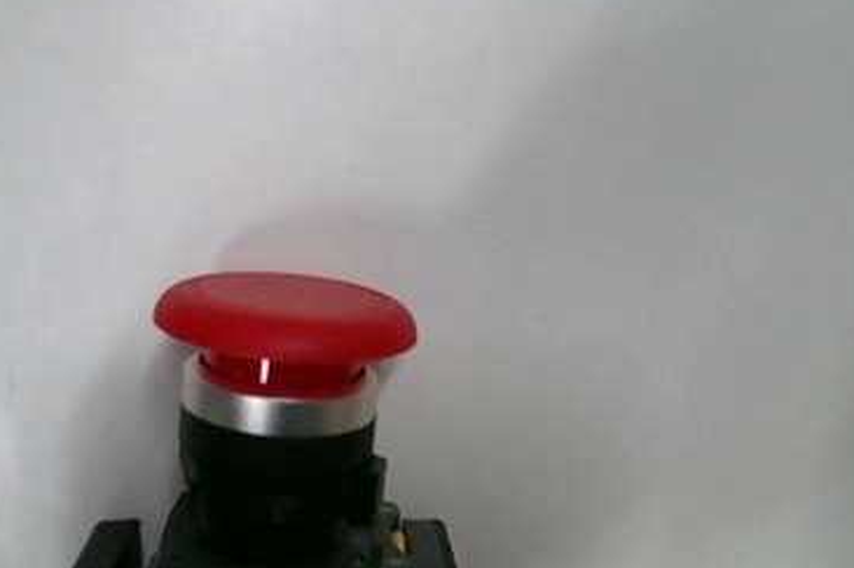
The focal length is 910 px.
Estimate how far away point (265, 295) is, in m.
0.132
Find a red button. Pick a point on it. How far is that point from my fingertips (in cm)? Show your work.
Where the fingertips would meet: pixel (268, 566), depth ≈ 16.4 cm
Red button: pixel (272, 333), depth ≈ 12.0 cm
Forward = object depth - fingertip depth = 12.0 - 16.4 = -4.4 cm
Right of the fingertips ≈ 0.3 cm
Down from the fingertips ≈ -4.7 cm
Distance = sqrt(forward^2 + right^2 + down^2) = sqrt((-4.4)^2 + 0.3^2 + (-4.7)^2) = 6.4 cm
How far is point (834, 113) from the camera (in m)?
0.152
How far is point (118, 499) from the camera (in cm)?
15.6
